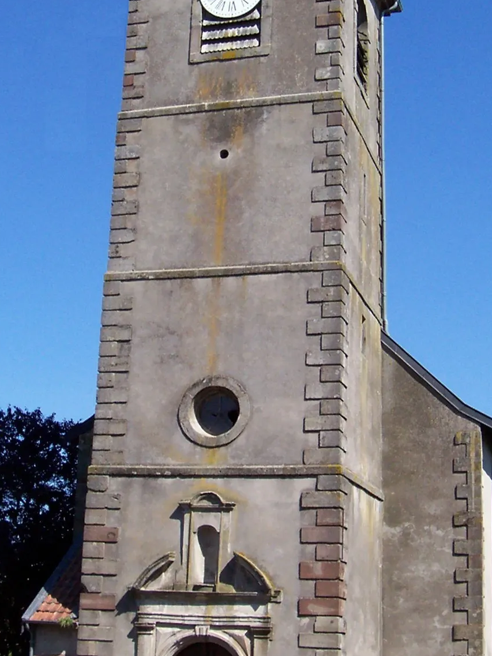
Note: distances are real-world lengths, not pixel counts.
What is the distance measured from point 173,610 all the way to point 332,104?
8454 millimetres

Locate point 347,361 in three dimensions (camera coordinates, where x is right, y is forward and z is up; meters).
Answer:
(1.59, 18.84, -0.52)

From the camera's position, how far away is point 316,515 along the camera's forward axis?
17851 millimetres

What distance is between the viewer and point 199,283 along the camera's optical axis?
19.6m

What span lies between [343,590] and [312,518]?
3.67 feet

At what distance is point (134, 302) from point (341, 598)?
588cm

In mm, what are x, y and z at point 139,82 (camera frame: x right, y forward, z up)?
(-1872, 20937, 4329)

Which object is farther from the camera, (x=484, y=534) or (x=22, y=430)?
(x=22, y=430)

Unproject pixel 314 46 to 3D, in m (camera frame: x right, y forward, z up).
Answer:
(1.16, 20.15, 4.78)

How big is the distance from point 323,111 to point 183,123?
2472 mm

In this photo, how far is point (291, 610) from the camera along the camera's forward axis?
17685 millimetres

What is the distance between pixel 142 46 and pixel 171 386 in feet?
20.6

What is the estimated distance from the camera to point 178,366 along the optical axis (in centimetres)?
1933

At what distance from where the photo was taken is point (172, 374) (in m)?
19.3

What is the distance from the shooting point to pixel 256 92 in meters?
20.3

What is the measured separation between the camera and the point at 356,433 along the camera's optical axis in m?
19.2

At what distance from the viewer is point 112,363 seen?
1960cm

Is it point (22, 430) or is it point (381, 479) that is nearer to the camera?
point (381, 479)

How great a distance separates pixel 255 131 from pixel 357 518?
6.57m

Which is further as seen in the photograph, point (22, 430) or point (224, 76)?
point (22, 430)

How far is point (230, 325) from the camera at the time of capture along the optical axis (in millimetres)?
19250
